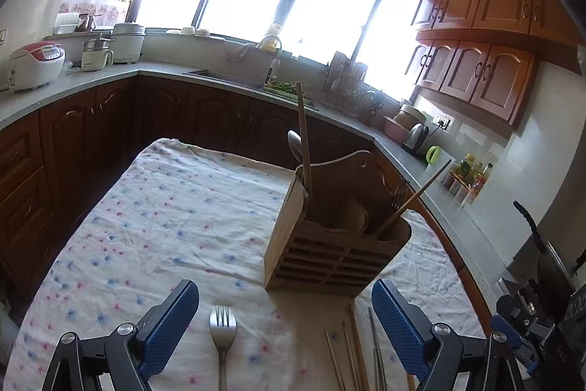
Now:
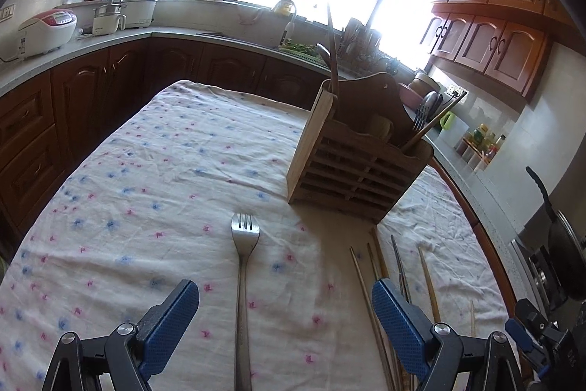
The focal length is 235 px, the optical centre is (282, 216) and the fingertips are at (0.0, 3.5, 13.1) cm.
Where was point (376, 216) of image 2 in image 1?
[353, 292]
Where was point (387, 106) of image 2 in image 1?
[365, 185]
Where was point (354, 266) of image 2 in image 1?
[328, 349]
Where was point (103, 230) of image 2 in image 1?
[95, 324]
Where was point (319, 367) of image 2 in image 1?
out of view
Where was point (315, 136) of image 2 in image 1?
[288, 234]
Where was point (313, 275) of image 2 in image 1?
[287, 363]
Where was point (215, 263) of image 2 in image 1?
[197, 357]
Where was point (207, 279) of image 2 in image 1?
[191, 373]
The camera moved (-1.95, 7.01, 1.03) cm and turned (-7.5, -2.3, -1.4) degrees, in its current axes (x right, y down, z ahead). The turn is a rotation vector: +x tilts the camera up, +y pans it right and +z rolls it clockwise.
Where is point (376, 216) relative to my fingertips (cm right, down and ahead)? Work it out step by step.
In image 1: (353, 292)
Lens distortion: too large to triangulate
Depth by eye ≈ 31.0 cm
Right of the camera ≈ 13.2 cm
Down from the camera ≈ 0.0 cm
Offset = (right, down, depth) - fingertips = (13.2, 0.0, 31.0) - (0.0, 3.5, 13.1) = (13.2, -3.5, 17.9) cm
Between the fingers? no
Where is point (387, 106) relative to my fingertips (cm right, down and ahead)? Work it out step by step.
In image 1: (365, 185)
Lens distortion: too large to triangulate
Depth by eye ≈ 25.2 cm
Right of the camera ≈ 13.3 cm
Down from the camera ≈ -13.9 cm
Offset = (right, down, depth) - fingertips = (13.3, -13.9, 25.2) - (0.0, 3.5, 13.1) = (13.3, -17.4, 12.1) cm
Between the fingers? no
